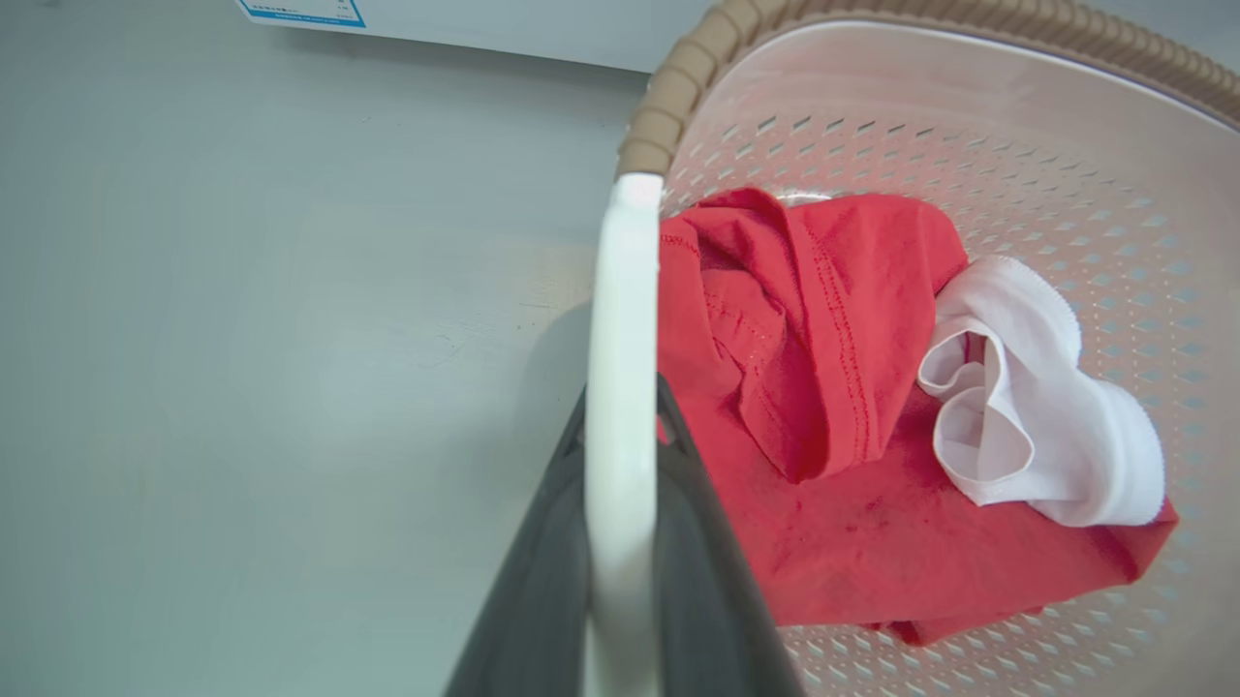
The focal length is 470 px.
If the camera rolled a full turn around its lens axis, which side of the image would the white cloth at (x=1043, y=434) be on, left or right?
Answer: Right.
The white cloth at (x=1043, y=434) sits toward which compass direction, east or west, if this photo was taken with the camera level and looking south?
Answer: West.
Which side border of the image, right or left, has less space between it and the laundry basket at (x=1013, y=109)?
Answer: Right.
